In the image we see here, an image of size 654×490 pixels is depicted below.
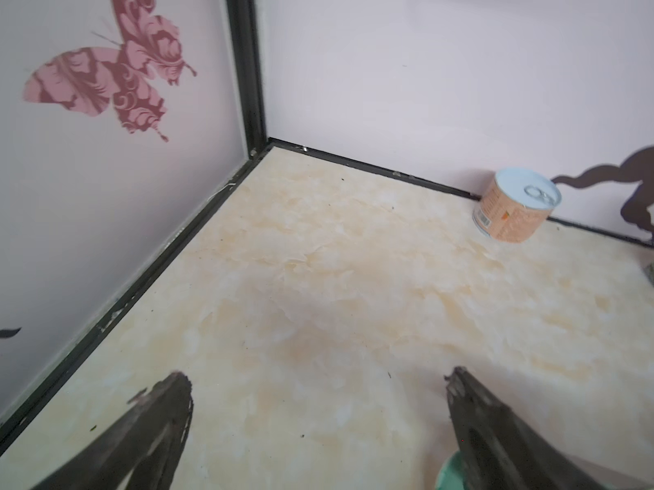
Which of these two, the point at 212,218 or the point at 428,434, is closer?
the point at 428,434

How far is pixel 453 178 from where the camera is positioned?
456 millimetres

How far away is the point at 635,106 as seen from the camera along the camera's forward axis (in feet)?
1.12

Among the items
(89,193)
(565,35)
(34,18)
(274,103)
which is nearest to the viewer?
(34,18)

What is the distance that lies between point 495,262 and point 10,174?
0.49 m

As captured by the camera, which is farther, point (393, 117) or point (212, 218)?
point (393, 117)

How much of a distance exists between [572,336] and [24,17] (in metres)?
0.55

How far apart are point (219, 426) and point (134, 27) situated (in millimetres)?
359

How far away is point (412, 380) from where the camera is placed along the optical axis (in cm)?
25.8

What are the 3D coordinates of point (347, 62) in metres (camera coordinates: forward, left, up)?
(0.397, -0.029, 0.253)

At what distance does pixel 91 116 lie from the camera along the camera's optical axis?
0.805ft

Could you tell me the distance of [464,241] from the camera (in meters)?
0.37

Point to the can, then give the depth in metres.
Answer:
(517, 207), 0.336 metres

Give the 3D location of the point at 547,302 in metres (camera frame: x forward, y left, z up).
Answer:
(0.321, -0.247, -0.060)

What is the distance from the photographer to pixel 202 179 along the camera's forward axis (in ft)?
1.34

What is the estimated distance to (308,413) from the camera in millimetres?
235

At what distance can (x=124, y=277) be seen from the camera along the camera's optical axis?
12.83 inches

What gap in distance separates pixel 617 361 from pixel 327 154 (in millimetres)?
435
